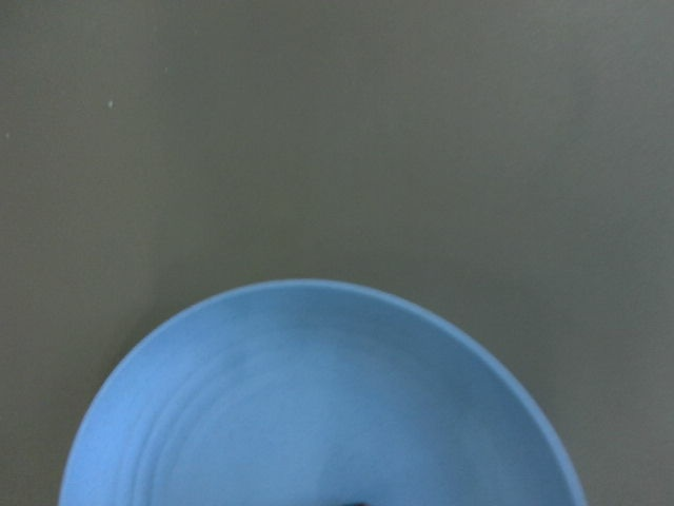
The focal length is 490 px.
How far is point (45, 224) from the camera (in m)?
0.26
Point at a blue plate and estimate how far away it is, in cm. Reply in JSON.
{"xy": [302, 392], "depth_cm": 22.5}
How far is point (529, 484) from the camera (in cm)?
19.2
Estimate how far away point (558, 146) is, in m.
0.21
